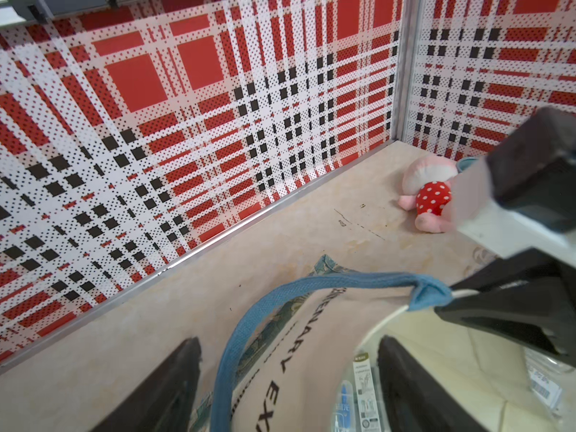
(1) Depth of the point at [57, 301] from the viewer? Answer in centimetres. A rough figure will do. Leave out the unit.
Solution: 51
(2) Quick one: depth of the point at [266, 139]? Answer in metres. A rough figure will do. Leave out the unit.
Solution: 0.61
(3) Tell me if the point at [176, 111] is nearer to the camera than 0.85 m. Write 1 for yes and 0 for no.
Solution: 1
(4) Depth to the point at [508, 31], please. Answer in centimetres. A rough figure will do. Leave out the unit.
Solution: 51
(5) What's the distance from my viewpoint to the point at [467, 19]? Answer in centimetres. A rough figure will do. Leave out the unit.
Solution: 56
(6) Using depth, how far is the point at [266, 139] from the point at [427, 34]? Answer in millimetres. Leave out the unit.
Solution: 500
